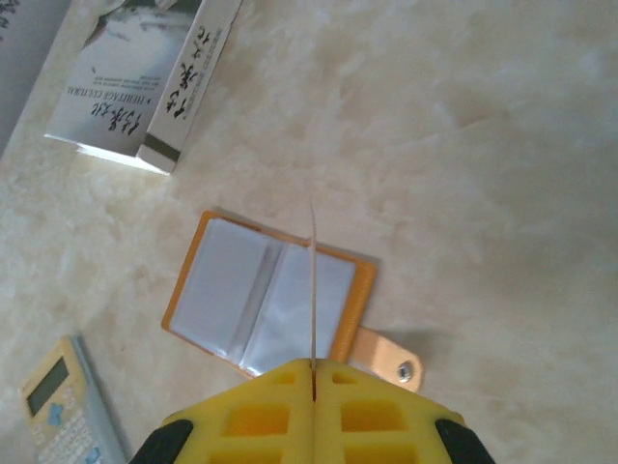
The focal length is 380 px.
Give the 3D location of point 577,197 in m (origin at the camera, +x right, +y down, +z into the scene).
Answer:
(0.150, -0.021, 0.209)

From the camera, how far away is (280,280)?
27.5cm

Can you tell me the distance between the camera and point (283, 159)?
309 mm

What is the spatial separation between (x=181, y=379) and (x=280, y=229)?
0.470 ft

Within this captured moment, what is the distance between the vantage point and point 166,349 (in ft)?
1.033

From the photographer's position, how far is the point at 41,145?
495 mm

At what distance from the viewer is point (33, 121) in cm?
52.2

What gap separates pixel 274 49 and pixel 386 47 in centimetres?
10.8

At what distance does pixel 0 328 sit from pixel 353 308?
43.0cm

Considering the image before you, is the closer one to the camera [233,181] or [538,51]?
[538,51]

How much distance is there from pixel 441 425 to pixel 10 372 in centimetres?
49.6

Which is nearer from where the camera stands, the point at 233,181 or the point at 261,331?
the point at 261,331

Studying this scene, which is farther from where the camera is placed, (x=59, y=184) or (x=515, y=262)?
(x=59, y=184)

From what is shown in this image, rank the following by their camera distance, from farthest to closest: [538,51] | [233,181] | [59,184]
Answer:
[59,184], [233,181], [538,51]

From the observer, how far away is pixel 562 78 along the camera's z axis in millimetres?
228

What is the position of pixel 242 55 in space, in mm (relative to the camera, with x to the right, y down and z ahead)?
(-63, -172, 361)

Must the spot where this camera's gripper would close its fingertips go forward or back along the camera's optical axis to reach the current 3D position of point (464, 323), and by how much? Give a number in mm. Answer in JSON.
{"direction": "forward", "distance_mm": 126}

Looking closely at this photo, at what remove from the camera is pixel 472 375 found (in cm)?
21.2

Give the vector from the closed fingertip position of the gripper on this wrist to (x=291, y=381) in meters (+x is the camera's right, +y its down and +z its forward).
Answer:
(-0.004, -0.005, -0.013)

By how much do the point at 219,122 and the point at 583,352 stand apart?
321mm

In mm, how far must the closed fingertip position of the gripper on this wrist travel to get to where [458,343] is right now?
154

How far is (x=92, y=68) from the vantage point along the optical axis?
0.402 meters

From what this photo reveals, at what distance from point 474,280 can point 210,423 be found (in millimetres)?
197

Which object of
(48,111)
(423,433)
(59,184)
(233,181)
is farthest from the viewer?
(48,111)

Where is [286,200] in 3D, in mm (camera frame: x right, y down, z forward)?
(-18, -28, 297)

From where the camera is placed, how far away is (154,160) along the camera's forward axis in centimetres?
34.6

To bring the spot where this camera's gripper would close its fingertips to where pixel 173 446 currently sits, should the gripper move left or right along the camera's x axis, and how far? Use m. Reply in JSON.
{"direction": "left", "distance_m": 0.021}
